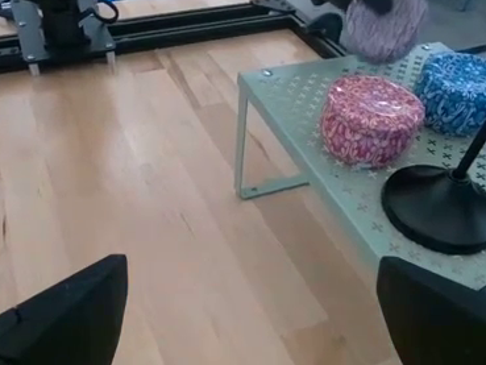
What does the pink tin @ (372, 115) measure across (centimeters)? The breadth of the pink tin @ (372, 115) is about 5.8 centimetres.
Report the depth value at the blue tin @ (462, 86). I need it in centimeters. The photo places the blue tin @ (462, 86) at a depth of 29.3 centimetres.
